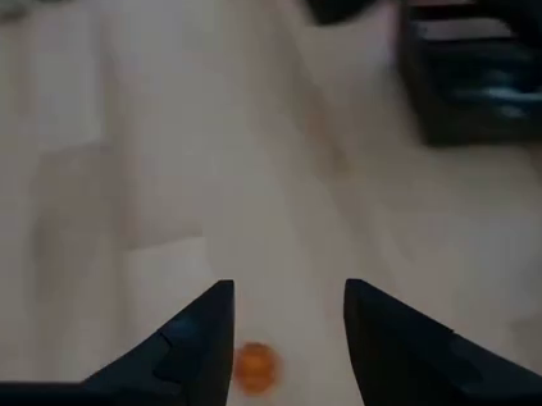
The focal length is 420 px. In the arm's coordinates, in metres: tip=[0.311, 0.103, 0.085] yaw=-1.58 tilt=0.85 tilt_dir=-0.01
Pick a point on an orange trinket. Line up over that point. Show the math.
Orange trinket: at (255, 366)
Going straight down, the gripper lands at: (269, 361)
Error right in the image ≈ -0.007 m
Error up in the image ≈ -0.003 m
Image right, in the arm's axes = (cos(yaw), sin(yaw)) = (cos(-1.58), sin(-1.58)) = (-0.009, -1.000)
Image up, in the arm's axes = (-sin(yaw), cos(yaw)) = (1.000, -0.009)
Move = error right · image right + error up · image up = -0.007 · (-0.009, -1.000) + (-0.003) · (1.000, -0.009) = (-0.003, 0.007) m
Target = tip + move = (0.311, 0.103) + (-0.003, 0.007) = (0.308, 0.110) m
Distance to move = √((-0.003)² + 0.007²) = 0.008 m
Lined up to begin with (within 0.02 m)? 0.008 < 0.02, so yes
